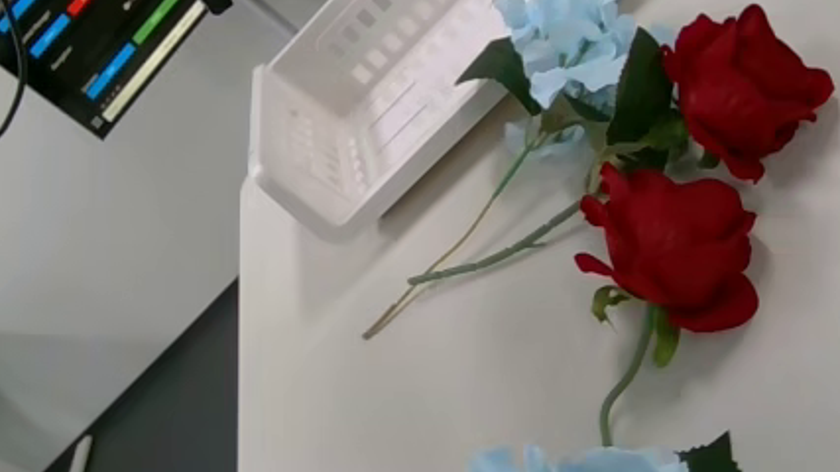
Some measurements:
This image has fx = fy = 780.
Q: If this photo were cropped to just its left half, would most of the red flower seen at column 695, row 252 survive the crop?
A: no
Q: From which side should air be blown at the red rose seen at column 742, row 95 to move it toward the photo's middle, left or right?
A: right
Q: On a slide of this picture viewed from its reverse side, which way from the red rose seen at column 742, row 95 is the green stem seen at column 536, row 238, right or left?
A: right
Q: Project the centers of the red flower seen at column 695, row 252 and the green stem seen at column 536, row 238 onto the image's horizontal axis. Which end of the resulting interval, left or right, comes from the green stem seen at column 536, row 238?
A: left
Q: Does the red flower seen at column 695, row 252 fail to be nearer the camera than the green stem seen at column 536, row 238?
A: no
